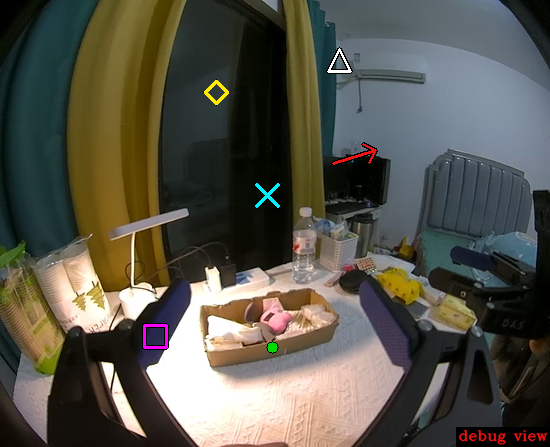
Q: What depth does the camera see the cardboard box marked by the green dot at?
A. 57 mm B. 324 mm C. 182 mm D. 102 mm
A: B
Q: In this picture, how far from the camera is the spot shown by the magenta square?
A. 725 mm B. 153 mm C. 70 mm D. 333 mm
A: C
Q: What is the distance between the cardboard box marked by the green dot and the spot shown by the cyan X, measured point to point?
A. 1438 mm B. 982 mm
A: B
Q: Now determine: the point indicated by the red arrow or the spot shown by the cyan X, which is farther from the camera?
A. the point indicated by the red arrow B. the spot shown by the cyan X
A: A
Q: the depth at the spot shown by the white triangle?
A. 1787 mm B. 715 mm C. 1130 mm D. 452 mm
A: A
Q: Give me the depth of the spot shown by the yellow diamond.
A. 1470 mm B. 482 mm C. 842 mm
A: C
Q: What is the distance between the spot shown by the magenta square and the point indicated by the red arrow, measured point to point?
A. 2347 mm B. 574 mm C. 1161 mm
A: A
